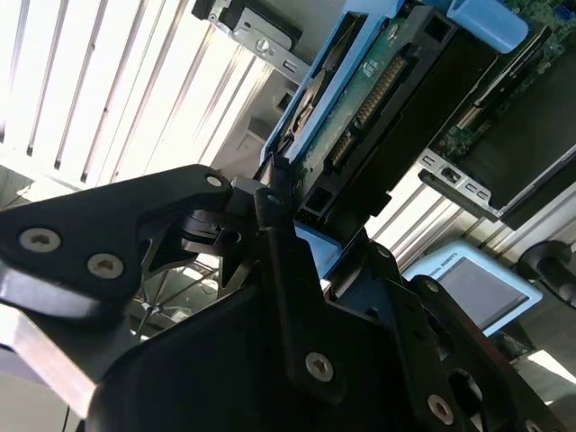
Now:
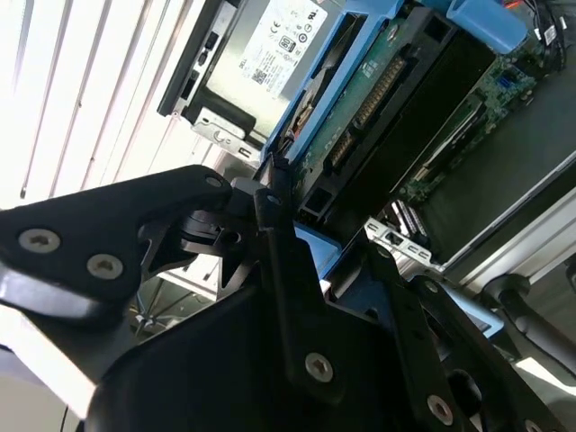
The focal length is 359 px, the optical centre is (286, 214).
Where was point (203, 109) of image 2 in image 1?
[245, 10]
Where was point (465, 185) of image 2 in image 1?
[517, 130]
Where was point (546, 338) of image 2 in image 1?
out of view
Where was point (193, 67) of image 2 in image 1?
out of view
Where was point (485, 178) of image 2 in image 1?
[543, 118]
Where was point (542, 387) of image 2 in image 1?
[553, 383]
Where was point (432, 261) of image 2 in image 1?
[491, 203]
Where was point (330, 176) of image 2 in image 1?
moved
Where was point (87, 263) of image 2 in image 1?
on the gripper
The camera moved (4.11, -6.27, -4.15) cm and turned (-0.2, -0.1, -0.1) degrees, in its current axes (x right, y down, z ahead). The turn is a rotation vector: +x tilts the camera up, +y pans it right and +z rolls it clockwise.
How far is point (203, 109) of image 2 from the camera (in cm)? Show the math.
Same point in image 1: (245, 10)
Lens distortion: small
Corrected for the turn = (245, 10) rotated by (0.2, 0.1, 0.1) degrees = (246, 8)
Shift in y = 8 - 109 = -101 px
Pixels from centre = 8 - 214 = -206 px
Depth = (focal length * move down - pixels from centre * move ahead) / shift = (359 * (-6.27) - (-206) * (-4.15)) / (-101) = (-2250.93 - 854.9) / (-101) = -3105.83 / (-101) = 30.8 cm
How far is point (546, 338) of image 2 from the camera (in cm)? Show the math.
Same point in image 1: out of view, so can't triangulate
Depth by eye ≈ 54.0 cm
